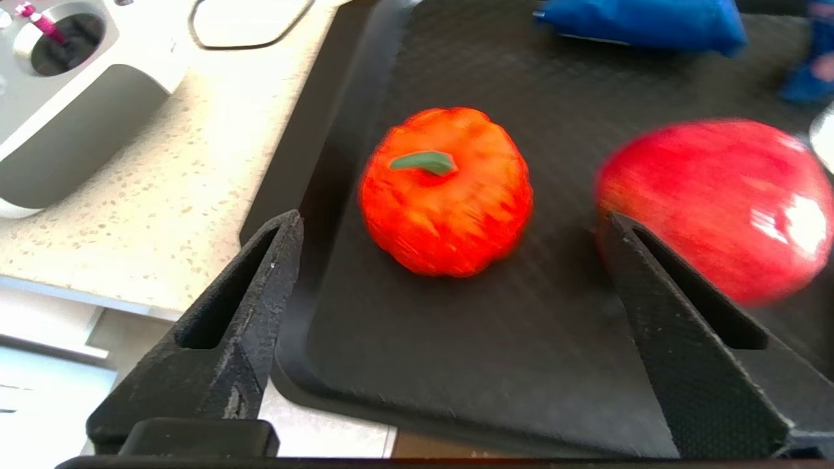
Input: Measure the width of the orange-red fruit at column 446, row 192 from the image. Give it in centimetres. A rough figure will do. Answer in JSON.
Output: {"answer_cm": 8}
Input: which is deeper the speckled counter at column 163, row 215 or the black tray at column 456, row 365
Answer in JSON.
Output: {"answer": "speckled counter"}
Input: Estimate the distance that separates the glossy red apple at column 716, row 201 and the speckled counter at column 163, row 215. Give it in centimetres. A rough figure will do. Answer in JSON.
Output: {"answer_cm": 29}
